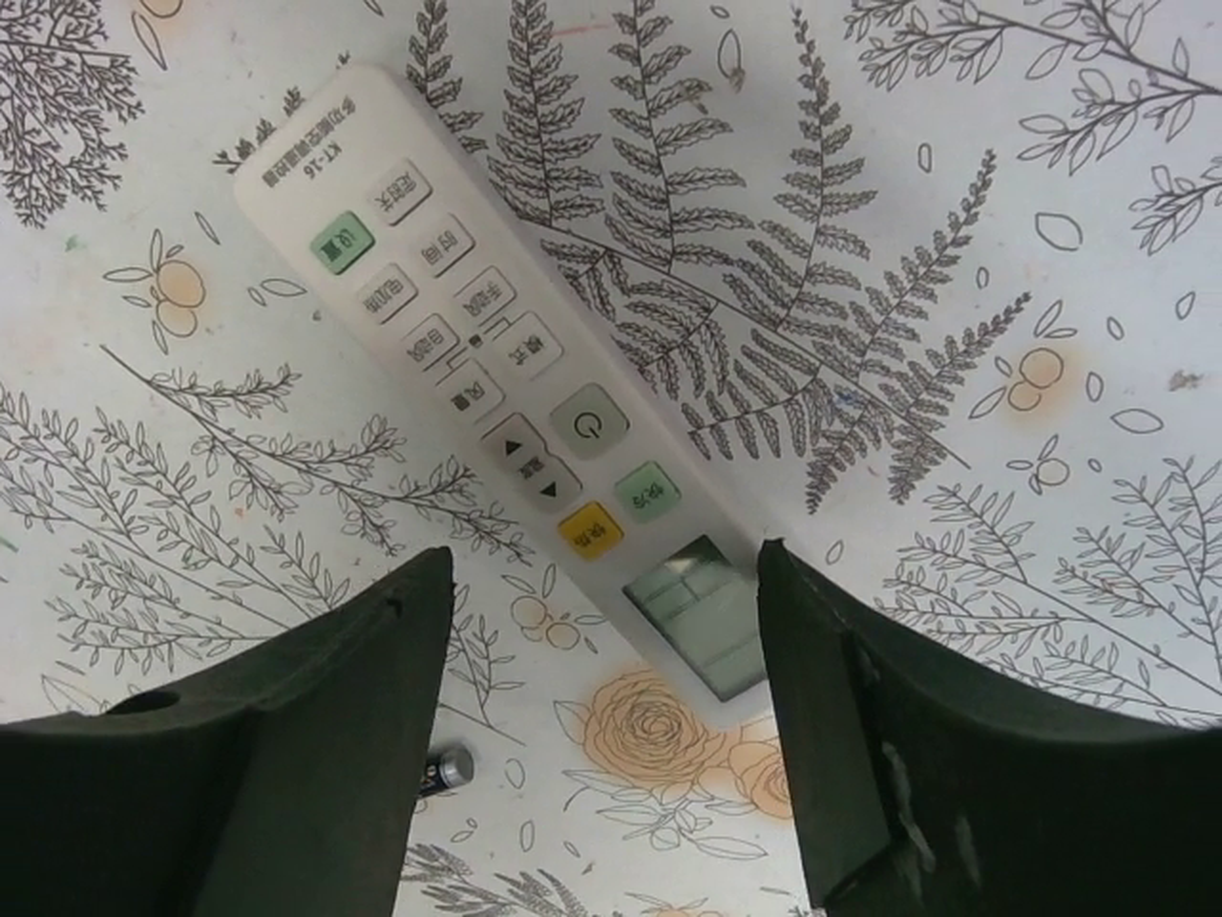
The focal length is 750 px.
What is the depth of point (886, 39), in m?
0.129
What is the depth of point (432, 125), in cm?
12.5
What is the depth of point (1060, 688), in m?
0.184
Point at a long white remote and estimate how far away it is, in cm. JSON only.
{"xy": [363, 190], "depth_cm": 12.6}
